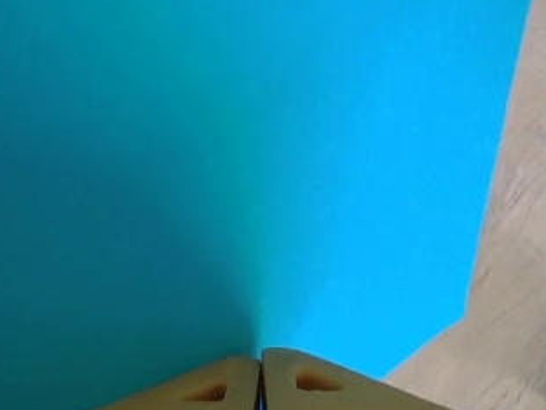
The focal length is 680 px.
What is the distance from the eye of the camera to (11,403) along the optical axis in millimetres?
67

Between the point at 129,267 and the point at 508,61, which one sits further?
the point at 508,61

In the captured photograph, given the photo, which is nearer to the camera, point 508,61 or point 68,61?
point 68,61

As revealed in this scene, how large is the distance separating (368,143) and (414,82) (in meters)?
0.011

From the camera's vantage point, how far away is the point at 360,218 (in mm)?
100

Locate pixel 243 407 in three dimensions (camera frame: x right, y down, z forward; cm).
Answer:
(-0.3, 2.2, 7.7)

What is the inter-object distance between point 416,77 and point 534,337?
0.146m

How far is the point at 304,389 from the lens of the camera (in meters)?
0.085

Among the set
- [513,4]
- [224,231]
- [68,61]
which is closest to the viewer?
[68,61]

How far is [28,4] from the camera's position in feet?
0.155

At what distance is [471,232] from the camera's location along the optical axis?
134mm

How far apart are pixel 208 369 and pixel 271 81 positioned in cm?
3.8

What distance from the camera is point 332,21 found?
0.247 ft

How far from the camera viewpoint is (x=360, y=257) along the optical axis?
0.345 ft

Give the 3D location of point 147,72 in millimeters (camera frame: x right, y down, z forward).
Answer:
(-11, -12, 59)

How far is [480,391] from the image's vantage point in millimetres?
195

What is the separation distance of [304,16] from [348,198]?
0.031 metres

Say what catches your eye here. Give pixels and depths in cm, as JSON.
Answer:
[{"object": "paper", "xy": [168, 13], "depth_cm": 5.8}]
